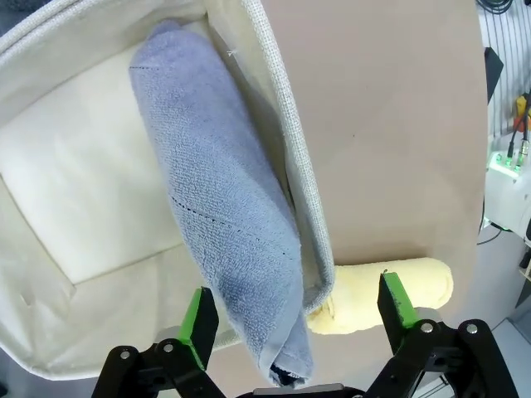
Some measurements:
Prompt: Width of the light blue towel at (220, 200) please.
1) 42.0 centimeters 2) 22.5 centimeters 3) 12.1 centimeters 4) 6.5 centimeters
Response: 4) 6.5 centimeters

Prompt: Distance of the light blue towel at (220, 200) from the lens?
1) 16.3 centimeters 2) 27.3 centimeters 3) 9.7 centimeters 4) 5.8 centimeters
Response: 1) 16.3 centimeters

